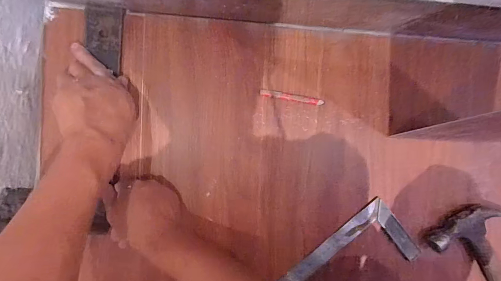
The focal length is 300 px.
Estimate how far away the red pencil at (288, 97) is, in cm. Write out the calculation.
Edge pixels: (260, 91), (324, 102)
Actual size across the view ≈ 10.3 cm
Size in the image = √((324 − 260)² + (102 − 91)²) = 65 px
Distance = focal length × actual size ÷ size in the image = 300 × 10.3 ÷ 65 = 47.5 cm
